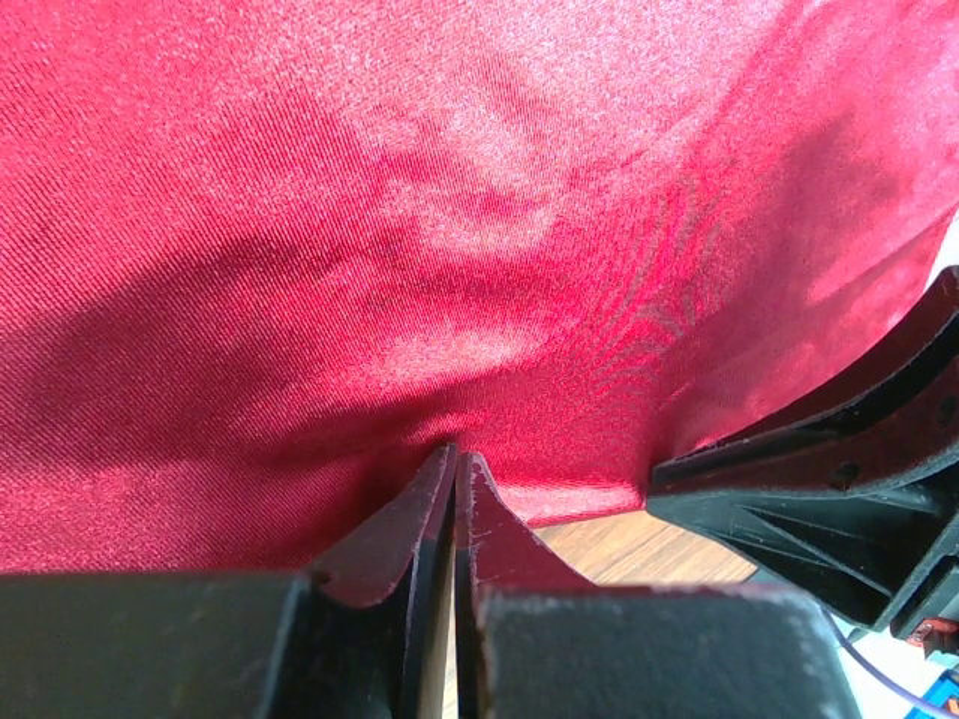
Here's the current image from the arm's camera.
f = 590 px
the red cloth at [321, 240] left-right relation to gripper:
left
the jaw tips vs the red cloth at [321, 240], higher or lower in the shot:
lower
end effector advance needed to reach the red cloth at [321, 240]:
1 centimetre
